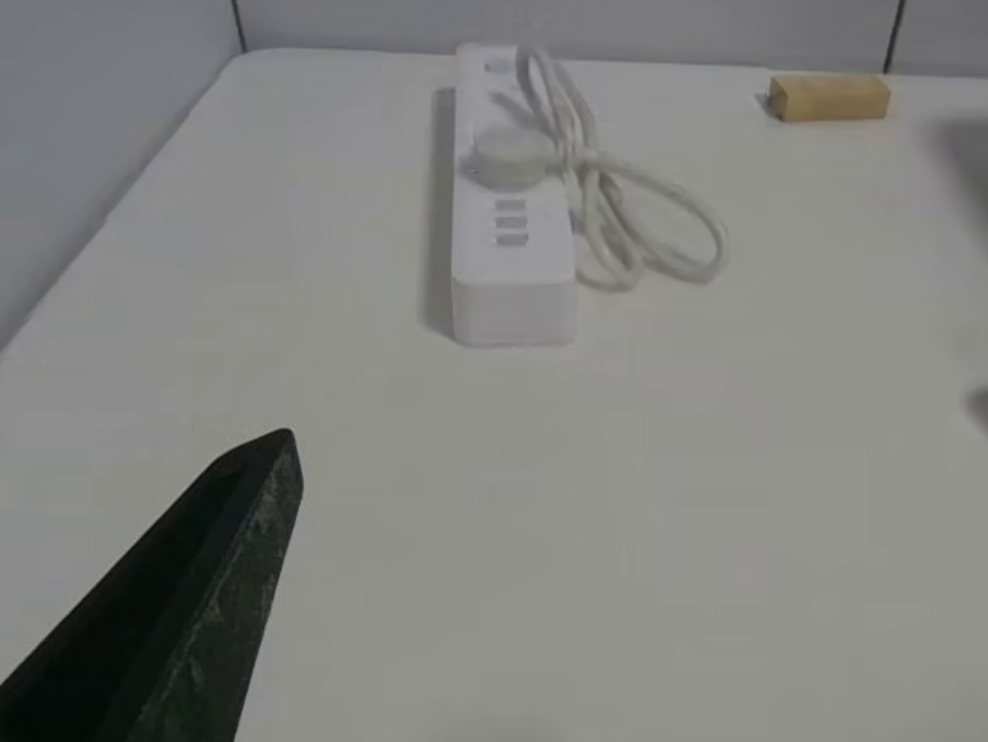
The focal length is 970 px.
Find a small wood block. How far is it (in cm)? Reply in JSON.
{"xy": [811, 98], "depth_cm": 53.2}
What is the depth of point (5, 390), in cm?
38.1
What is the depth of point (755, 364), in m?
0.394
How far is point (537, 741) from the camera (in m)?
0.283
